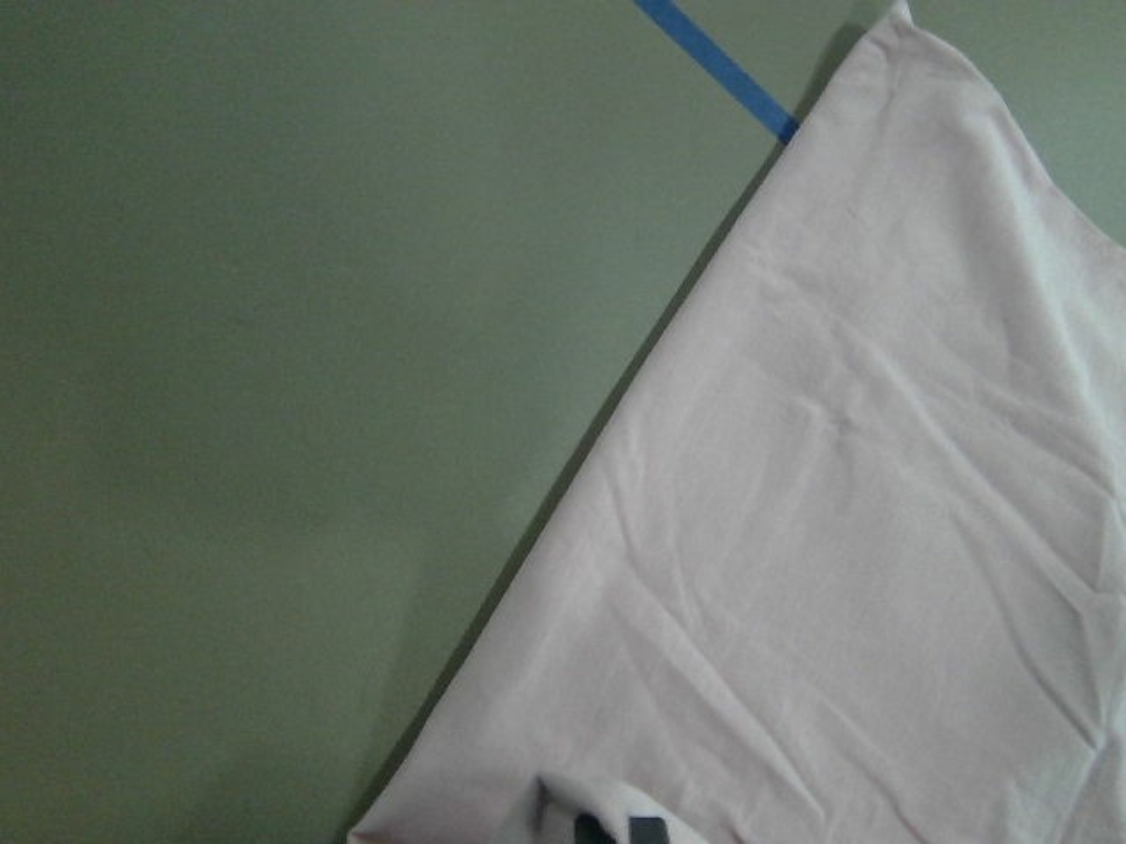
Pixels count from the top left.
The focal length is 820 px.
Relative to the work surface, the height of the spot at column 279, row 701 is 0.0 inches.
